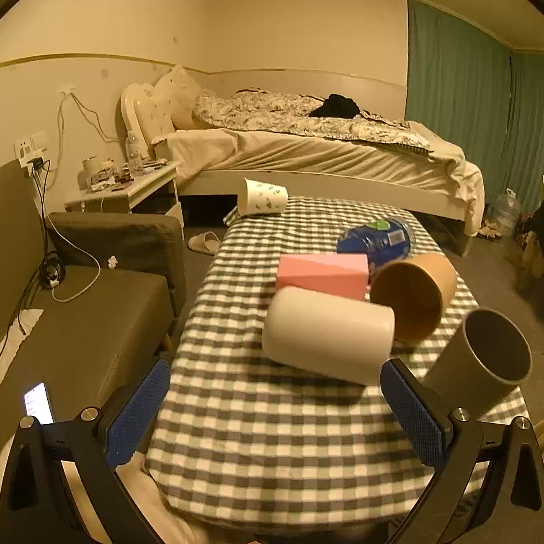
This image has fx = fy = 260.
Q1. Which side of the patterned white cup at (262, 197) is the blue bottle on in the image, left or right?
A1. Right

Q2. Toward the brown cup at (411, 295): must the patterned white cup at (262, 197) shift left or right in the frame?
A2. Right

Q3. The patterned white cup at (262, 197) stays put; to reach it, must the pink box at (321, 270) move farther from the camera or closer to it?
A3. Farther

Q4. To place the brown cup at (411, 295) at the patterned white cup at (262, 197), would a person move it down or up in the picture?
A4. Up

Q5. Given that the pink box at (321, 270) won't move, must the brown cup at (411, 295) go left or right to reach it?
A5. Left

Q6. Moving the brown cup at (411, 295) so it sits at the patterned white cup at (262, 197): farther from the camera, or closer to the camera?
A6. Farther

